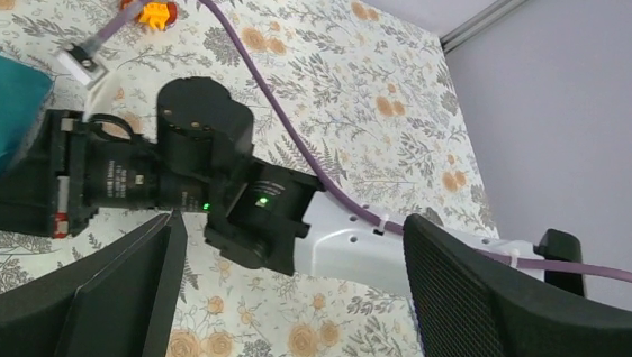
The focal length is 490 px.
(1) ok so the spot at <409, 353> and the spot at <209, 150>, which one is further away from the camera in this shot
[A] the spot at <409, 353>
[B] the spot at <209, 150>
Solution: A
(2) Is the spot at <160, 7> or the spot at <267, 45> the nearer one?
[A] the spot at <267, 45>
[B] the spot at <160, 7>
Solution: B
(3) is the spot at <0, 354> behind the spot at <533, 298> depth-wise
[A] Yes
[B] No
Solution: B
